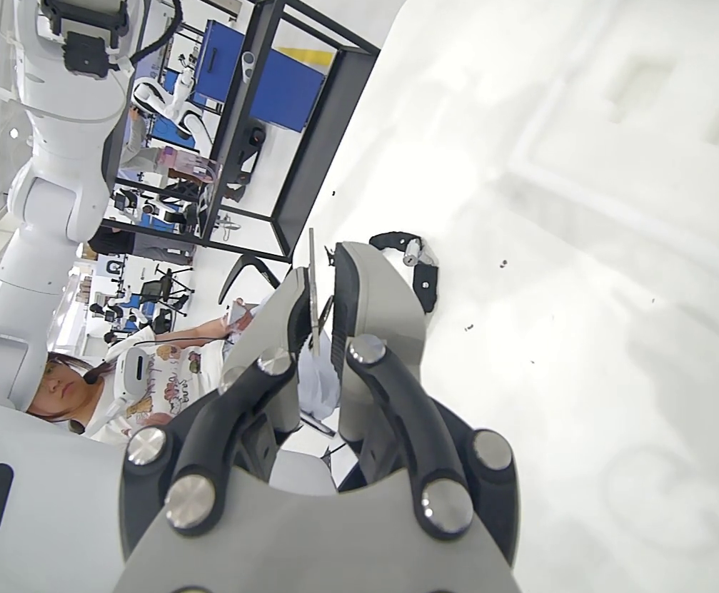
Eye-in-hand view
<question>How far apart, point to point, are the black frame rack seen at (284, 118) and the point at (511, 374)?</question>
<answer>approximately 201.2 centimetres</answer>
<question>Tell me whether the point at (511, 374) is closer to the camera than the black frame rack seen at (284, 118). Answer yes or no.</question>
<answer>yes</answer>
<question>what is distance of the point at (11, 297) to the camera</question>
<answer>approximately 39.9 centimetres</answer>
